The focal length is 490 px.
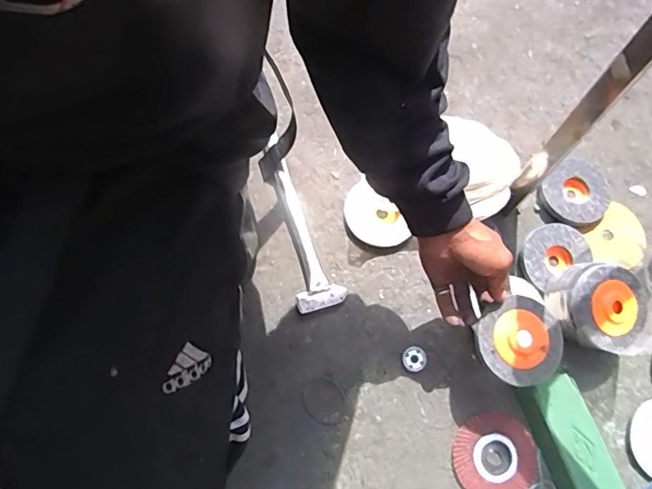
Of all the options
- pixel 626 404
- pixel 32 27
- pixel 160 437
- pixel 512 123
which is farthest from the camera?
pixel 512 123

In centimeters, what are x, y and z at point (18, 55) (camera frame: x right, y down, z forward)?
(-19.5, -12.1, 33.2)

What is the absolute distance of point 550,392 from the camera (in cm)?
53.8

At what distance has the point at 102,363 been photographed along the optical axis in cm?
36.3

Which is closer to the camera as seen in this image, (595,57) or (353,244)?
(353,244)

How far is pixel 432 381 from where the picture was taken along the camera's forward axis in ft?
1.93

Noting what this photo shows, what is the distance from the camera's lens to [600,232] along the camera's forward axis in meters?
0.64

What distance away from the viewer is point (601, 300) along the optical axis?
53.1 cm

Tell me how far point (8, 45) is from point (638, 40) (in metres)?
0.45

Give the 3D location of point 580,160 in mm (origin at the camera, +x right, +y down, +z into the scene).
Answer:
(358, -118, 661)

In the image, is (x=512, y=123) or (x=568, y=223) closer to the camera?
(x=568, y=223)

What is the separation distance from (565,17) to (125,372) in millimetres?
804

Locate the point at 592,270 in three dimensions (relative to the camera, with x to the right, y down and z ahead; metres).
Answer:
(0.305, 0.030, 0.537)

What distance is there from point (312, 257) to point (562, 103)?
0.44 meters

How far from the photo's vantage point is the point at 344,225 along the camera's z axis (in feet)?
2.16

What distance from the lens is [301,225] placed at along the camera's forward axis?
0.64m

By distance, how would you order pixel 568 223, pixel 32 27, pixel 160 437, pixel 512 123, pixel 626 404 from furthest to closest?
pixel 512 123 → pixel 568 223 → pixel 626 404 → pixel 160 437 → pixel 32 27

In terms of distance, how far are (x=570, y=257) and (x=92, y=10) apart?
1.893ft

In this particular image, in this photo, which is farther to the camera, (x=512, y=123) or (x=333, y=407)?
(x=512, y=123)

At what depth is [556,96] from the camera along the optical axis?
28.09 inches

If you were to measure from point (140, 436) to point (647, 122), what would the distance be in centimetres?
76.6

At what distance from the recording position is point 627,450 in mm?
550

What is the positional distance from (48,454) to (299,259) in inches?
14.02
